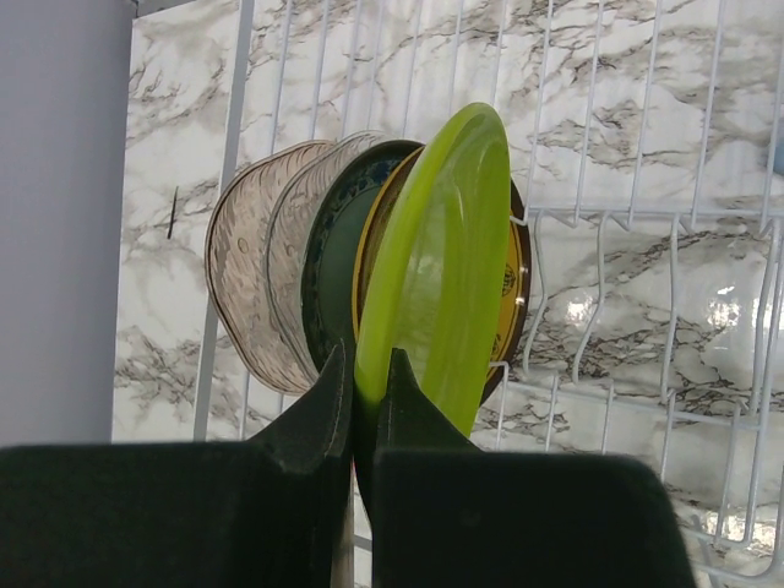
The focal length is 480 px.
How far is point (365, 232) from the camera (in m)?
0.202
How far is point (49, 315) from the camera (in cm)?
45.2
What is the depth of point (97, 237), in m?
0.490
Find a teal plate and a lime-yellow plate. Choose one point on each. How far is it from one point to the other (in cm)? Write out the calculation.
Teal plate: at (336, 233), depth: about 22.7 cm
Lime-yellow plate: at (436, 278), depth: about 18.6 cm
Offset across the image: about 5.0 cm
Depth offset = 22.7 - 18.6 = 4.1 cm
Total distance = sqrt(offset across the image^2 + depth offset^2) = sqrt(5.0^2 + 4.1^2) = 6.5 cm
